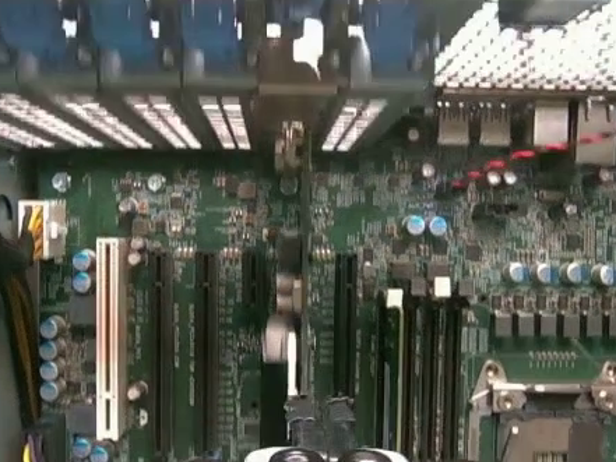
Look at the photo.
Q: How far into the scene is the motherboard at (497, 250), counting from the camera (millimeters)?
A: 250 mm
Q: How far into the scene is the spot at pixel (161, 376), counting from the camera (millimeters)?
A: 237 mm
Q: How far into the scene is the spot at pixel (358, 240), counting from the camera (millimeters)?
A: 247 mm
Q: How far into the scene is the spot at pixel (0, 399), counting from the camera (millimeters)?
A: 218 mm
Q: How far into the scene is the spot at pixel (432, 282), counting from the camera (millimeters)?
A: 237 mm
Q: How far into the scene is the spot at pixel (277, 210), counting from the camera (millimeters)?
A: 245 mm
